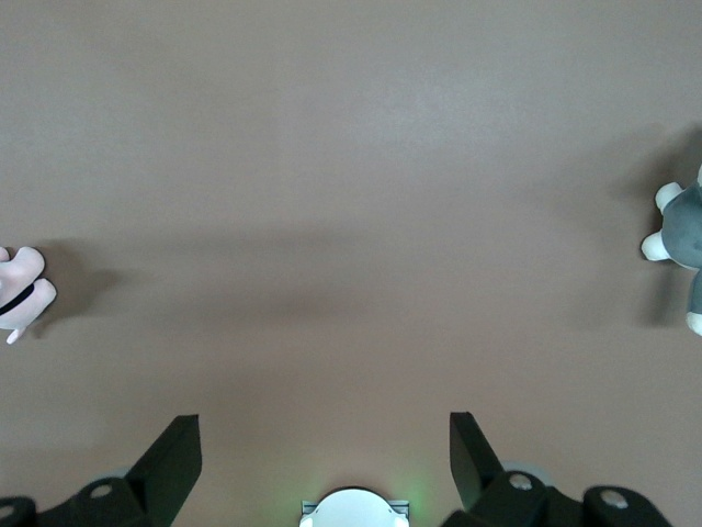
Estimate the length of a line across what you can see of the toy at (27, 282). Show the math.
Real span ≈ 11.6 cm
Opposite edges: (27, 247), (27, 325)
Span in the image = 325 - 247 = 78 px
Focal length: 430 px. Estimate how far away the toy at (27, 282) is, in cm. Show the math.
Distance = focal length · real span / span in the image = 430 · 11.6 / 78 = 63.9 cm
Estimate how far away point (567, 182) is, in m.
0.60
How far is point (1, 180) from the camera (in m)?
0.61
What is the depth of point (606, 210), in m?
0.60
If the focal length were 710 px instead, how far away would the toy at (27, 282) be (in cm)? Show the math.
Distance = focal length · real span / span in the image = 710 · 11.6 / 78 = 105.6 cm
